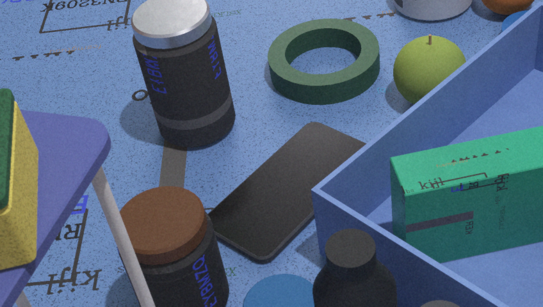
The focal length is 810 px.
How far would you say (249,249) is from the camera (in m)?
0.652

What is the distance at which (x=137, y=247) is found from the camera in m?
0.549

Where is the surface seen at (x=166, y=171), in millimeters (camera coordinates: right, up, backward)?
(-96, -16, -743)

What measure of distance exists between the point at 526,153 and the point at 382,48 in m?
0.286

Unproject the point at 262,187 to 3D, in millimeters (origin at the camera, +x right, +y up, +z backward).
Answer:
(-8, -29, -701)

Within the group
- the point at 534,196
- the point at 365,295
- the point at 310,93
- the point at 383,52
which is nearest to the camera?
the point at 365,295

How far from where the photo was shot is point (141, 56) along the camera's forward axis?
697mm

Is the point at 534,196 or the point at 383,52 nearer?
the point at 534,196

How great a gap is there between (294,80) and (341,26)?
0.096 metres

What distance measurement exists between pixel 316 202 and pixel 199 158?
179mm

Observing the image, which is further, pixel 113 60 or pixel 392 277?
pixel 113 60

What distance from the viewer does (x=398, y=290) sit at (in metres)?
0.587

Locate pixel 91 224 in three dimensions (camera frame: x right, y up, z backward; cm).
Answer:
(-15.7, -6.2, -70.6)

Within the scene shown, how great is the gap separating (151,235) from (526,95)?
38.8cm

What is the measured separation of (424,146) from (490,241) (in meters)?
0.108

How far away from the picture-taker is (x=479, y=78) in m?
0.704

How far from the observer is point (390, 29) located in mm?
858

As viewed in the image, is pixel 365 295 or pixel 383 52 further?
pixel 383 52

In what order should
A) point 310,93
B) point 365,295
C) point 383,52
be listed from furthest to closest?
point 383,52 → point 310,93 → point 365,295

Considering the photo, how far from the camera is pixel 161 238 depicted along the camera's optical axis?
553 mm

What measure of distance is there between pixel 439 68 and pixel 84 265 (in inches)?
13.73

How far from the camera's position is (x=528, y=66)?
2.510ft

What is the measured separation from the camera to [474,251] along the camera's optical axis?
0.621 m
